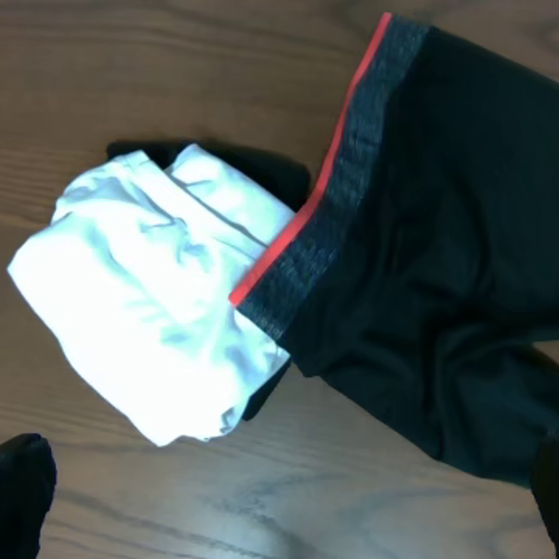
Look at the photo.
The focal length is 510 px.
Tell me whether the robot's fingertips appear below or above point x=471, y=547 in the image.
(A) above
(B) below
A
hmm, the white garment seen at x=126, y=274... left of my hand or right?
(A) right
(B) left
B
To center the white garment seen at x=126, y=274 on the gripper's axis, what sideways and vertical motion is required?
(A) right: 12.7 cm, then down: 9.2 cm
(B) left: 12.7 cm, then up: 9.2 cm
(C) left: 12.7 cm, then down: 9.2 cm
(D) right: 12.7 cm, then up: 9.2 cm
C
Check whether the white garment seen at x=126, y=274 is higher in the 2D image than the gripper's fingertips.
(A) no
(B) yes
B
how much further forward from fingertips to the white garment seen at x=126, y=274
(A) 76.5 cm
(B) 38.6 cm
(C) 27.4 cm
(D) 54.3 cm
C
